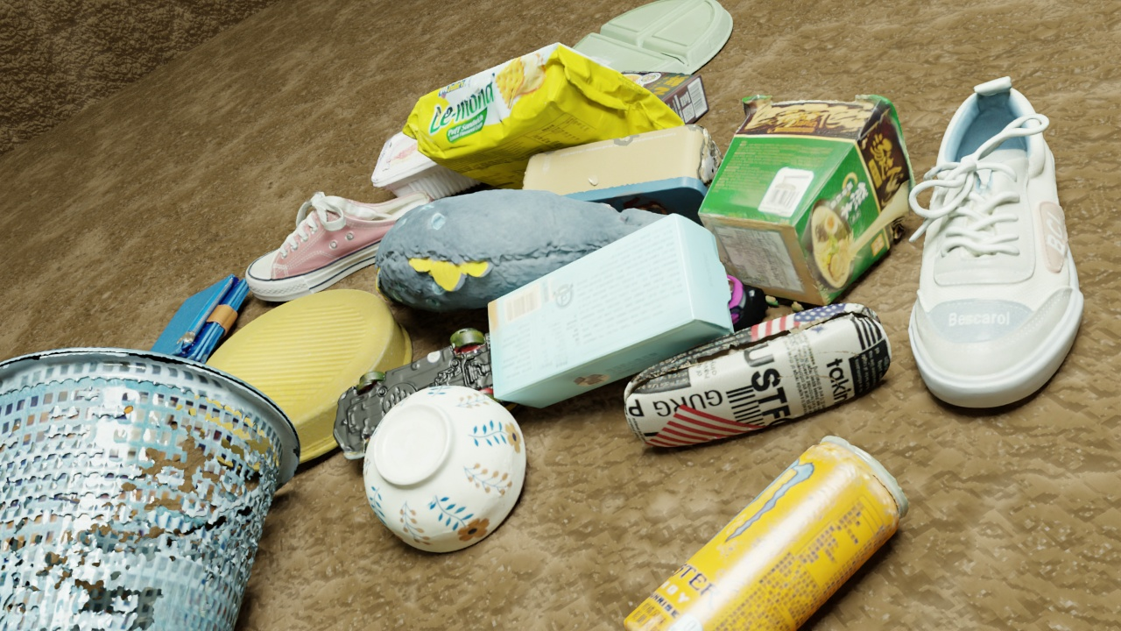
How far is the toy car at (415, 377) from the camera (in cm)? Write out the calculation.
Endpoints: (333, 431), (491, 354)
Real span ≈ 13.5 cm
Span in pixels = √((491 − 333)² + (431 − 354)²) = 176 px
Focal length ≈ 800 px
Depth = focal length × real span / span in pixels = 800 × 13.5 / 176 = 61.4 cm
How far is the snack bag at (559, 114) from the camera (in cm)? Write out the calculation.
Endpoints: (404, 132), (682, 120)
Real span ≈ 25.7 cm
Span in pixels = √((682 − 404)² + (132 − 120)²) = 278 px
Depth = focal length × real span / span in pixels = 800 × 25.7 / 278 = 74.0 cm
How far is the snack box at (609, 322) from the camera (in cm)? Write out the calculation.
Endpoints: (490, 364), (722, 265)
Real span ≈ 17.1 cm
Span in pixels = √((722 − 490)² + (364 − 265)²) = 252 px
Depth = focal length × real span / span in pixels = 800 × 17.1 / 252 = 54.3 cm
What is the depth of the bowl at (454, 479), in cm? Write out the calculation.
Endpoints: (444, 386), (444, 553)
Real span ≈ 11.1 cm
Span in pixels = 553 − 386 = 167 px
Depth = focal length × real span / span in pixels = 800 × 11.1 / 167 = 53.2 cm
